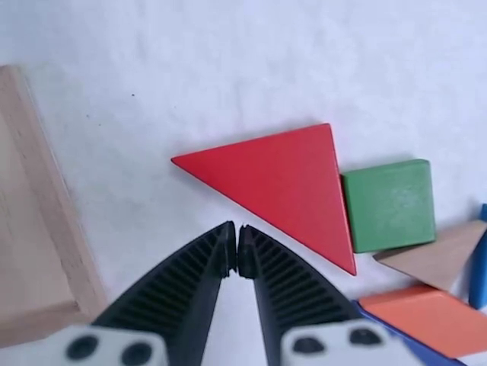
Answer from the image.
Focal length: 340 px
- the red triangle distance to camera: 0.155 metres
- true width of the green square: 0.037 metres
